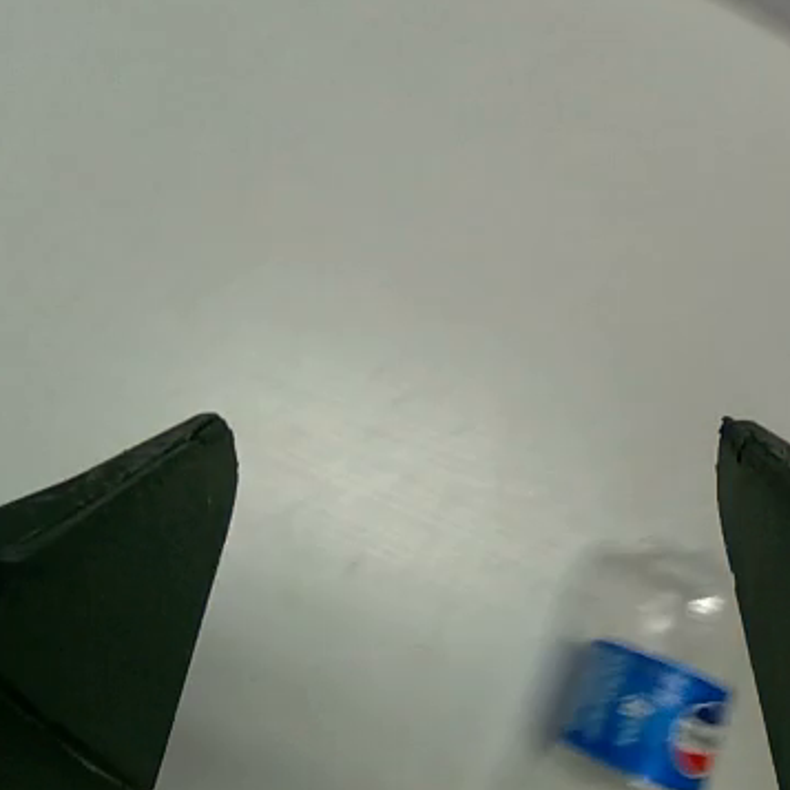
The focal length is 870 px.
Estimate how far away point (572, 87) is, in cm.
43.3
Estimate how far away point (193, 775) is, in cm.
31.0
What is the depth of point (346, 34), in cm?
40.3
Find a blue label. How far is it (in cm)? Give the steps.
Position in the image: (645, 718)
Edge pixels: (579, 694), (717, 742)
Apparent size = sqrt((717 - 579)^2 + (742 - 694)^2) = 146 px
Physical size ≈ 5.3 cm
Depth = focal length * physical size / apparent size = 870 * 5.3 / 146 = 31.6 cm
